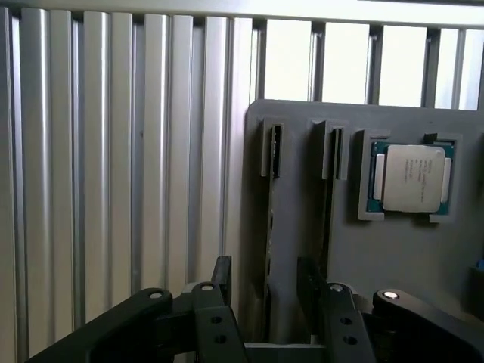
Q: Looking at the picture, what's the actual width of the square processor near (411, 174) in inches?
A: About 2.0 inches
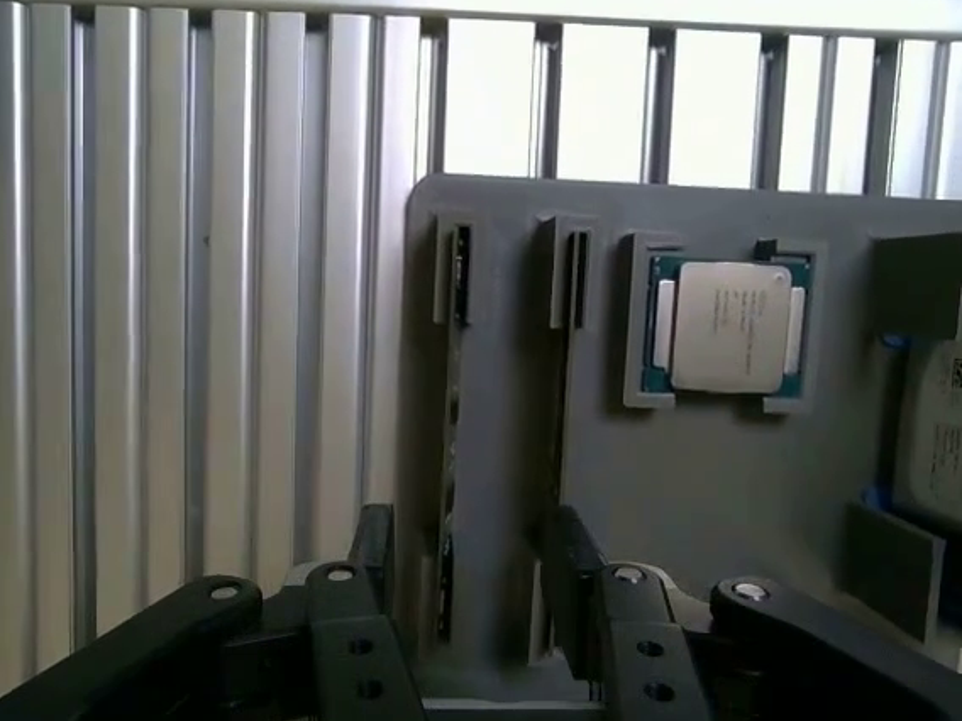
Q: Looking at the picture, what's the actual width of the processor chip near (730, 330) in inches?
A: About 1.5 inches
